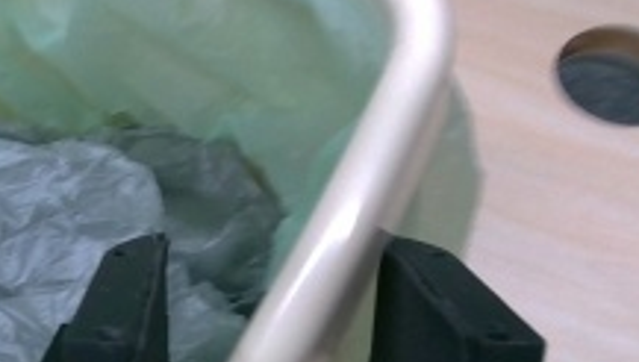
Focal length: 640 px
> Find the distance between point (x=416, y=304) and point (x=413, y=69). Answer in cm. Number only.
3.5
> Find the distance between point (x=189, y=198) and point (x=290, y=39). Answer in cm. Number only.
5.6
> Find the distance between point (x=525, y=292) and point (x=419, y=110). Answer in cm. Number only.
16.1
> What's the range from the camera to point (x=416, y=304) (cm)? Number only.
8.0
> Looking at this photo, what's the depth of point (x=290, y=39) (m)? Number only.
0.133
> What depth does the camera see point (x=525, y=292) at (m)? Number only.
0.236
